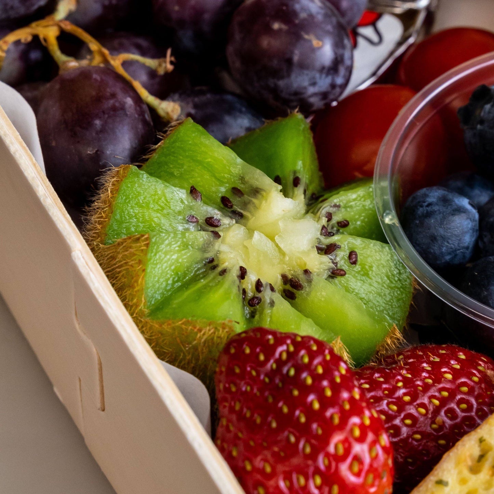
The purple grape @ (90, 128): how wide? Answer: 0.8 inches
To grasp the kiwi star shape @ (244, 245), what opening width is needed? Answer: 1.8 inches
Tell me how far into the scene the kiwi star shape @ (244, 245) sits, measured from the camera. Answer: 4.5 inches
